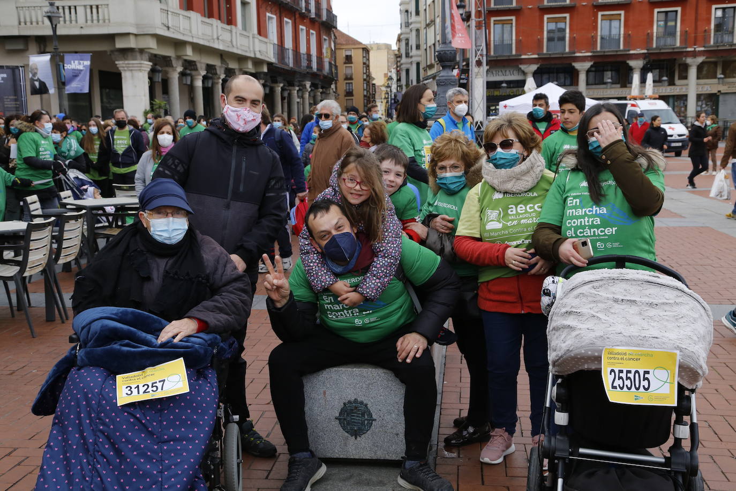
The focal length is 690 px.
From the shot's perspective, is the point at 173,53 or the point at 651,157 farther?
the point at 173,53

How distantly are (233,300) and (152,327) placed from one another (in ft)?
1.40

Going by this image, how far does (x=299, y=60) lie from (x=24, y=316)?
4190cm

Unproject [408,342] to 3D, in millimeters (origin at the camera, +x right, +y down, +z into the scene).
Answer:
(215, 509, 3623)

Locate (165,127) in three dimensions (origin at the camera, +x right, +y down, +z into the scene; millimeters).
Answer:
(-2630, -1532, 8977)

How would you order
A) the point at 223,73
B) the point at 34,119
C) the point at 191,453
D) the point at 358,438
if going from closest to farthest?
the point at 191,453 < the point at 358,438 < the point at 34,119 < the point at 223,73

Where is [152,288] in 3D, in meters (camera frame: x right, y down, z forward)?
(-1.07, 0.21, 3.45)

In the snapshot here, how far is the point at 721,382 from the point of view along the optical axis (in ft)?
16.5

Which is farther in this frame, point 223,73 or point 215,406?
point 223,73

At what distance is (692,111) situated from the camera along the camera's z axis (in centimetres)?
4828

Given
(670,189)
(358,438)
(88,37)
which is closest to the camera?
(358,438)

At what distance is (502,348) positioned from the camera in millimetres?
3756

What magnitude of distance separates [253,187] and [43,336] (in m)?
3.62

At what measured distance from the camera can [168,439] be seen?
294 cm

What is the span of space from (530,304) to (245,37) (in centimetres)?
3213

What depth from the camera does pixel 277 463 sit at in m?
4.03

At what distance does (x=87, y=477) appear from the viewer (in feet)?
9.25

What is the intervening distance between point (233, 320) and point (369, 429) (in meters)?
1.01

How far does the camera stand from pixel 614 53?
48906 millimetres

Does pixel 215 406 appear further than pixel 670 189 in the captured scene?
No

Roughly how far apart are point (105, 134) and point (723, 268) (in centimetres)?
1011

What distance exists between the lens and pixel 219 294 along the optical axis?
11.5ft

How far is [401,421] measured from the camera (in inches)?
149
